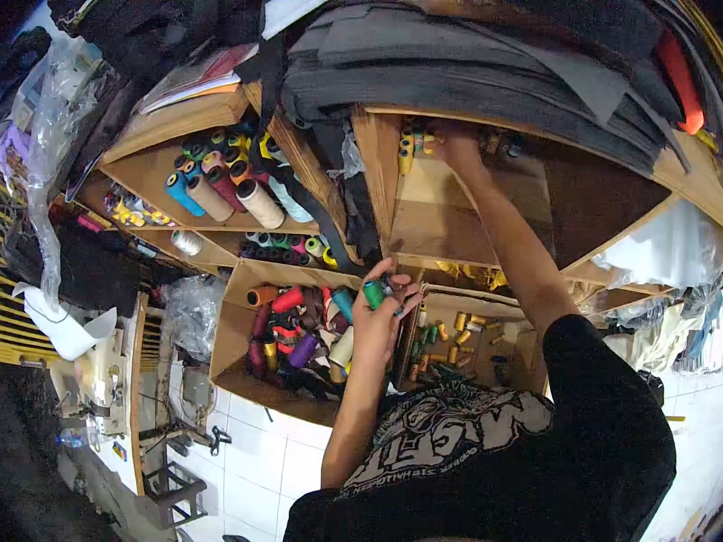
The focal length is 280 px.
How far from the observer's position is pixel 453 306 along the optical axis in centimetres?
87.3

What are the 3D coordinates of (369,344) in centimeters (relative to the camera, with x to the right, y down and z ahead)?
(1.0, 9.7, 35.5)

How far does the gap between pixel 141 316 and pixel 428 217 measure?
1.05 metres

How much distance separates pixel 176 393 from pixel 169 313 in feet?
2.30

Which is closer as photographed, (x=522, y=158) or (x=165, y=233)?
(x=522, y=158)

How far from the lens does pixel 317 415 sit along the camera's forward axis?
2.024ft

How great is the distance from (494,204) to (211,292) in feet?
3.69

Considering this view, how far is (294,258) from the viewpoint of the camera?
709 mm

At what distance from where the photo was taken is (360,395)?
1.147ft

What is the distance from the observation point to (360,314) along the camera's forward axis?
14.81 inches

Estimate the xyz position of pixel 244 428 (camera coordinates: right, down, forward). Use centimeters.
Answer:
(-70.2, 92.3, 134.3)

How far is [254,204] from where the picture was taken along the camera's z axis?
16.24 inches

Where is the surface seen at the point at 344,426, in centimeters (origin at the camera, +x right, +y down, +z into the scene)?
(-2.6, 22.0, 34.9)

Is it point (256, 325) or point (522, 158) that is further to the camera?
point (256, 325)

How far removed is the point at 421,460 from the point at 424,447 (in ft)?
0.09

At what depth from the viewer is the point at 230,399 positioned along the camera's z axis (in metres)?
1.39

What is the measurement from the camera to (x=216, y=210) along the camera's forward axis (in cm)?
47.0

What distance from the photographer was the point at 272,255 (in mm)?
712

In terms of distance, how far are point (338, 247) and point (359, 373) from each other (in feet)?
0.65

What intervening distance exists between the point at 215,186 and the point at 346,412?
1.411 feet
